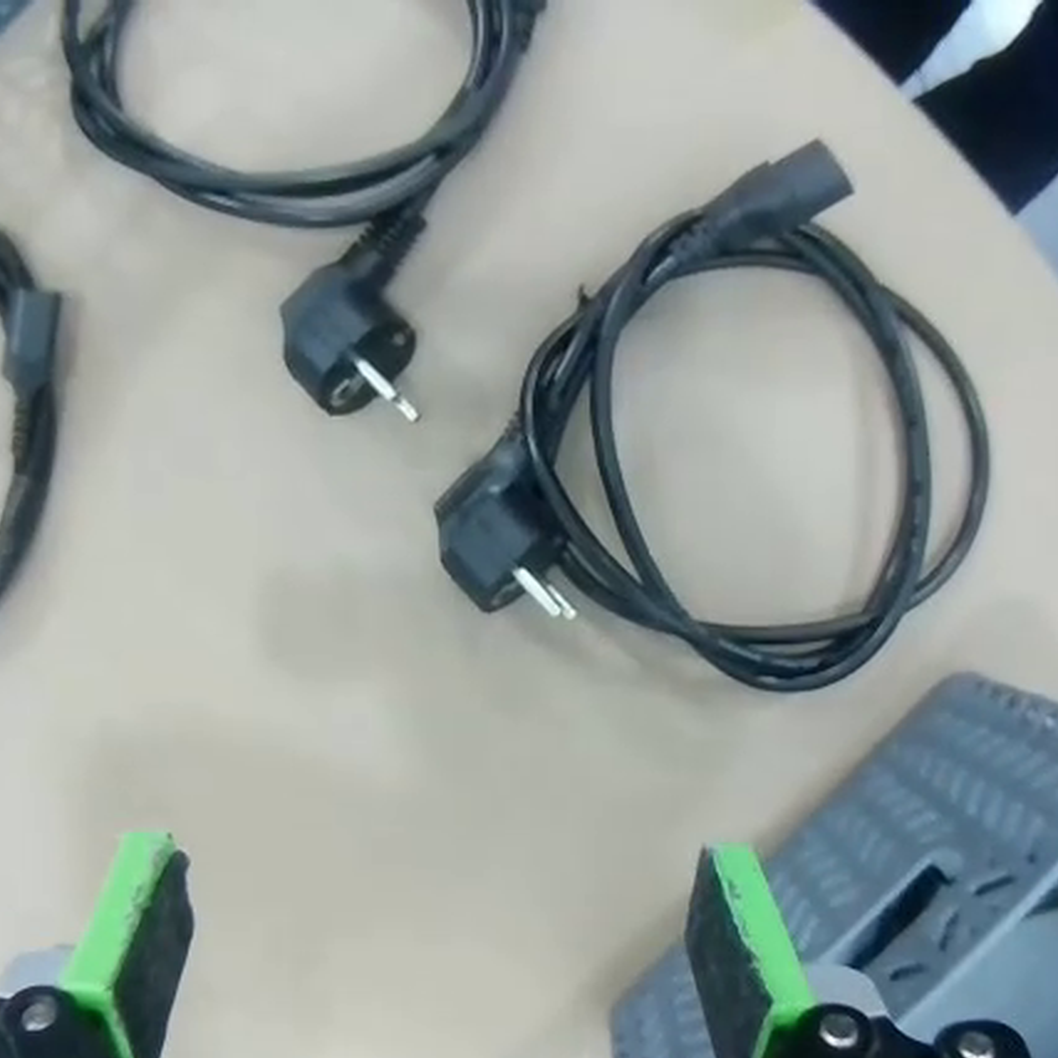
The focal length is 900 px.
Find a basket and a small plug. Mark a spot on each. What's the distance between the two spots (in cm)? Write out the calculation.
Basket: pixel (1002, 786), depth ~ 23.4 cm
Small plug: pixel (499, 538), depth ~ 26.3 cm
Difference in the image plane ~ 16.3 cm
Depth difference = 26.3 - 23.4 = 2.9 cm
Straight-line distance = sqrt(difference in the image plane**2 + depth difference**2) = sqrt(16.3**2 + 2.9**2) = 16.6 cm
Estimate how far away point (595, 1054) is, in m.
0.330
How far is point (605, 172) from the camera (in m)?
0.274
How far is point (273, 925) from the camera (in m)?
0.315
